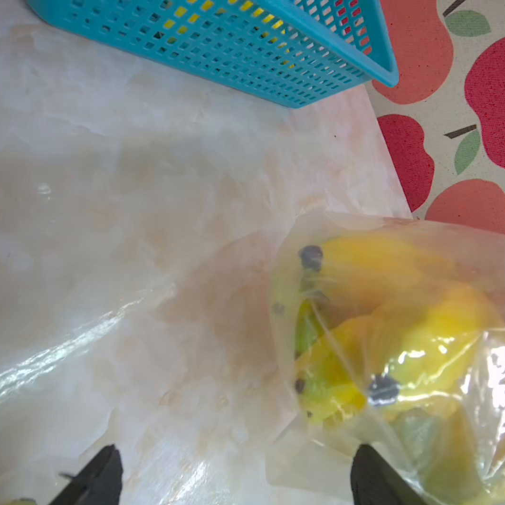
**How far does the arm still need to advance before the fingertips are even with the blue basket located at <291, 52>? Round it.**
25 cm

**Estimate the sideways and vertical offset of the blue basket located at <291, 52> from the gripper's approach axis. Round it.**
4 cm right, 13 cm up

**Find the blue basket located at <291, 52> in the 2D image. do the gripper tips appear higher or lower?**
lower

